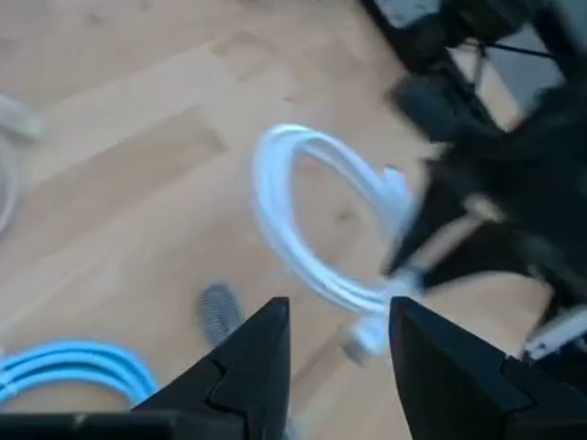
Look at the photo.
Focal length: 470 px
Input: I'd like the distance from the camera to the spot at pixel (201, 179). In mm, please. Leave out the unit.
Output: 396
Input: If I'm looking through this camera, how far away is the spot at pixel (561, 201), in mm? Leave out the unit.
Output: 214
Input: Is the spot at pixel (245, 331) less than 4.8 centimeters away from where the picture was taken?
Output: No.
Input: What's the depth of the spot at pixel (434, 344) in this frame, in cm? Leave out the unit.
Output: 7.9
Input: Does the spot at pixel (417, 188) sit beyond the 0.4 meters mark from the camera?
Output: Yes.
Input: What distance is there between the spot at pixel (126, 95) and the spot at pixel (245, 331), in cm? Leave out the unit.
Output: 34.8
